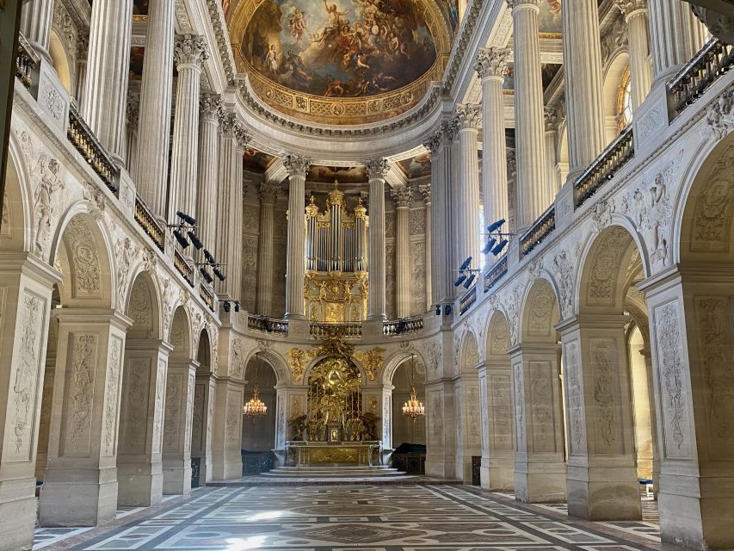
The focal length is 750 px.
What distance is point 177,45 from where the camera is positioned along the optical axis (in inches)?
975

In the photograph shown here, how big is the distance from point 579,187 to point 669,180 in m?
4.27

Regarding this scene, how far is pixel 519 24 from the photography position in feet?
68.4

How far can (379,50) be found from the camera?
3390cm

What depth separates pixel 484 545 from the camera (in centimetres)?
1048

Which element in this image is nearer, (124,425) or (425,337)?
(124,425)

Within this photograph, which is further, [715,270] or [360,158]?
[360,158]

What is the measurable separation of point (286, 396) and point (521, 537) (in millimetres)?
21210

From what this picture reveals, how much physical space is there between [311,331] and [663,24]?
22807 millimetres

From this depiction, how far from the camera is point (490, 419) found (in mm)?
21624

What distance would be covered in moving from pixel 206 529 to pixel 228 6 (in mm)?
23122

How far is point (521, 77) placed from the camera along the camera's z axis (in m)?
20.3

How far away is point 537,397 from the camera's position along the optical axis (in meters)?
18.2

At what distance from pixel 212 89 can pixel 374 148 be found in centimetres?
869

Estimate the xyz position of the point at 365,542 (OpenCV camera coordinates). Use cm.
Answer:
(-2, 382, 1078)

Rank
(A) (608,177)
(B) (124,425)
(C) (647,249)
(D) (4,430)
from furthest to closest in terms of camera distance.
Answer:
(B) (124,425)
(A) (608,177)
(C) (647,249)
(D) (4,430)

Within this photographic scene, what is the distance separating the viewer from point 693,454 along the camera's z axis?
10214mm

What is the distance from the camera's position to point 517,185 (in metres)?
20.1

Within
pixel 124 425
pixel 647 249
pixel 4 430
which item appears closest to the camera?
pixel 4 430

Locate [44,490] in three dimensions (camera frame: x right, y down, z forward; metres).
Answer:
(-5.66, 3.77, 13.34)

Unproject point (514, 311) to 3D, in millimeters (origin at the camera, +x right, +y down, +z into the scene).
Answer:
(3818, 926, 19494)

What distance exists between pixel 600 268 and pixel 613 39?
492 inches

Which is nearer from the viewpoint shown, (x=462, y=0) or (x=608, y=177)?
(x=608, y=177)
